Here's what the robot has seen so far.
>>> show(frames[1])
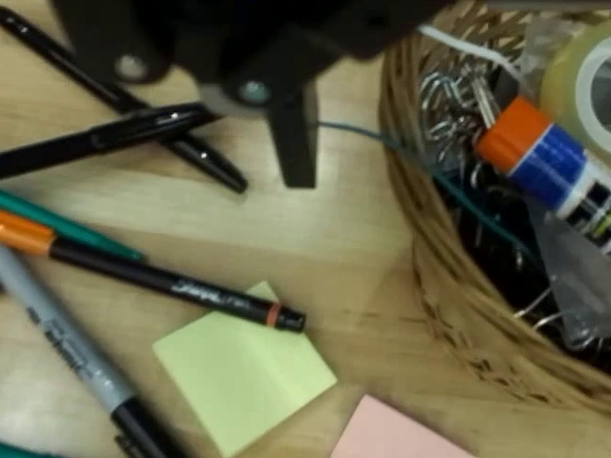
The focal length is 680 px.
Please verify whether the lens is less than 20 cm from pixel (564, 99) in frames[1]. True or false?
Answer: false
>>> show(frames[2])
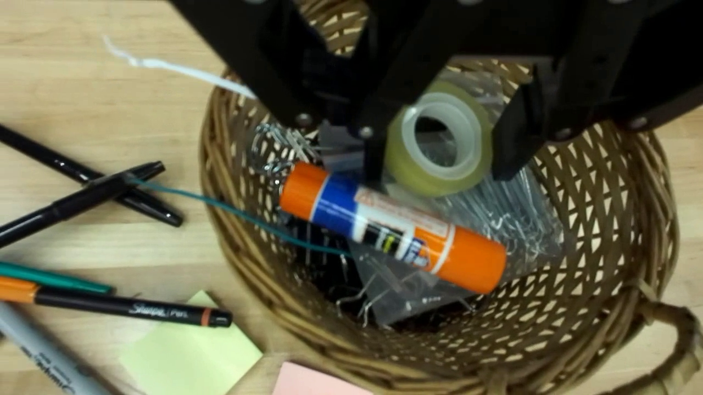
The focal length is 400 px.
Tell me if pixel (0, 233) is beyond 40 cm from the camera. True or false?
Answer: false
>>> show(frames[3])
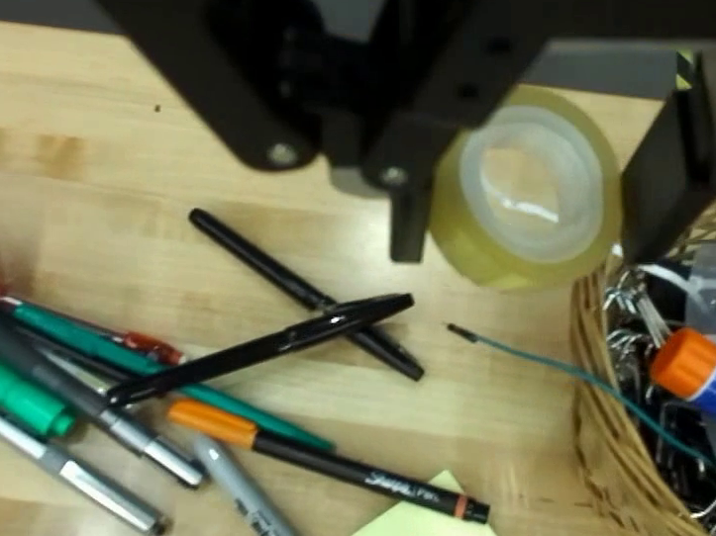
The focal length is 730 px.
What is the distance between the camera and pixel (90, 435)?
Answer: roughly 33.3 cm
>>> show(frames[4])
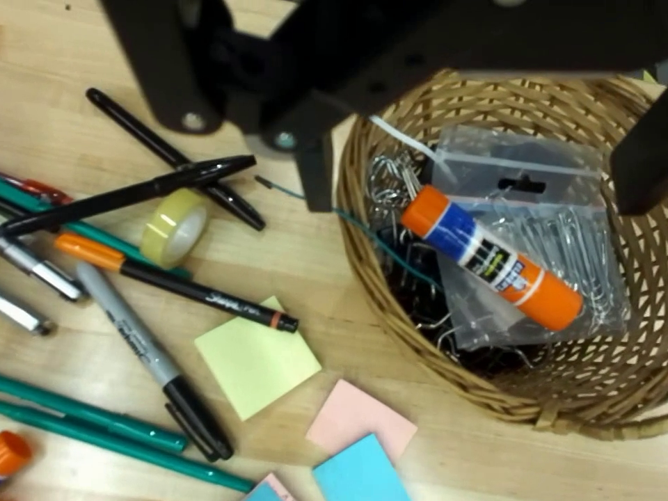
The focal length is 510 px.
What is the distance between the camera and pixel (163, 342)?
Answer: roughly 32.0 cm
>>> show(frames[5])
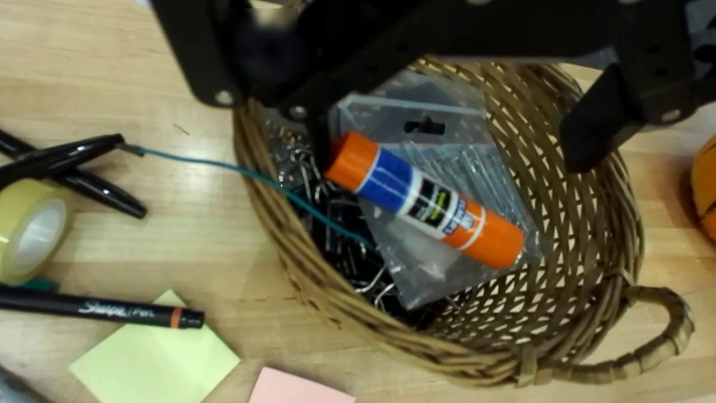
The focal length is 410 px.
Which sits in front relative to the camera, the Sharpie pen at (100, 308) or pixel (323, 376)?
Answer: the Sharpie pen at (100, 308)
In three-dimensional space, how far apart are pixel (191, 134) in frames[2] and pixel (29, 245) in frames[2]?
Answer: roughly 11.2 cm
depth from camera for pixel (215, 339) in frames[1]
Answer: roughly 28.4 cm
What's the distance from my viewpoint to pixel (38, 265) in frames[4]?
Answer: roughly 30.7 cm
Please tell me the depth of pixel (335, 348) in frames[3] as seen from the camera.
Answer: roughly 35.4 cm
